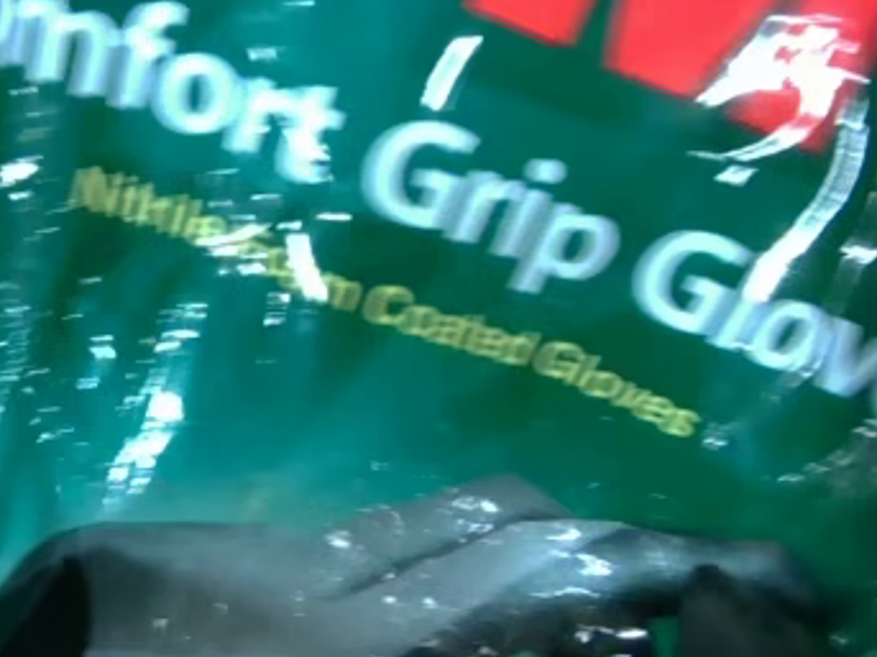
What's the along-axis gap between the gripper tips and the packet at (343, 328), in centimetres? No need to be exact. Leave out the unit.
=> 1
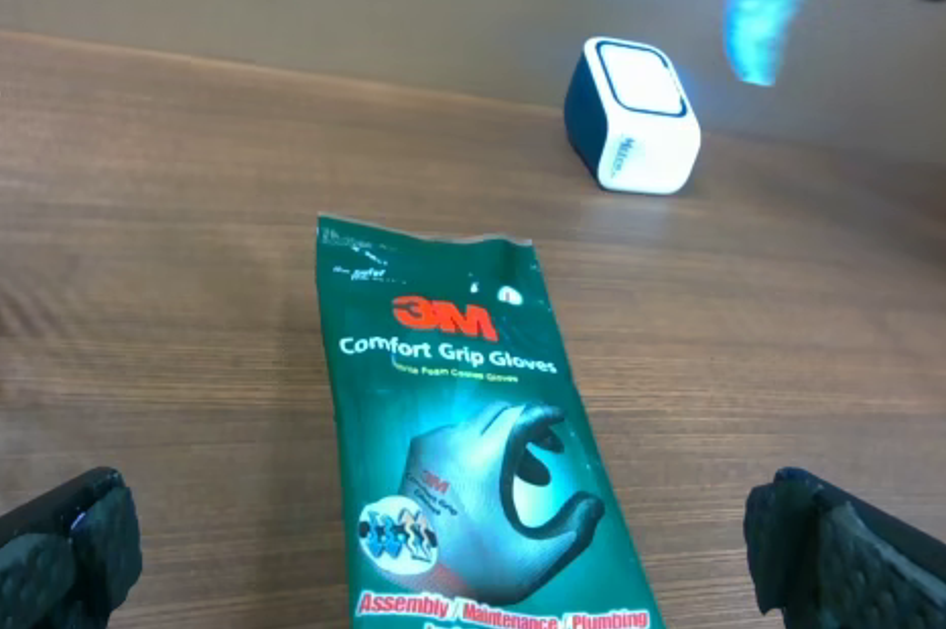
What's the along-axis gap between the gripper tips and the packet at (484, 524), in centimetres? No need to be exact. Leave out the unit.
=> 11
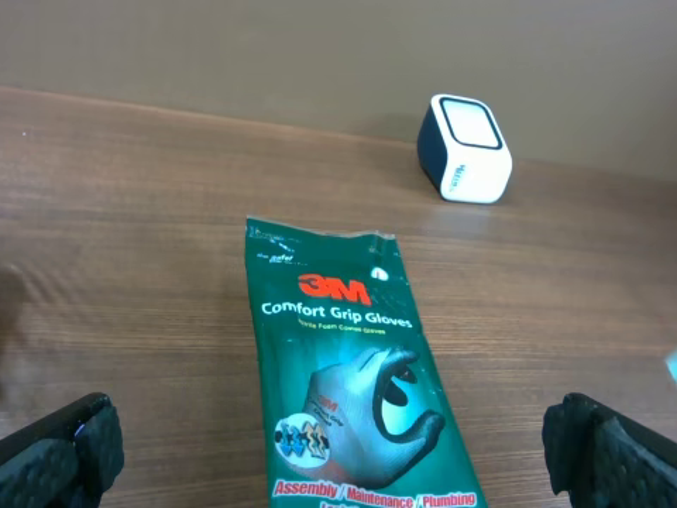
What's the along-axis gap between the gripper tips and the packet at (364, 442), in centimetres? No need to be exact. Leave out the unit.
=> 11
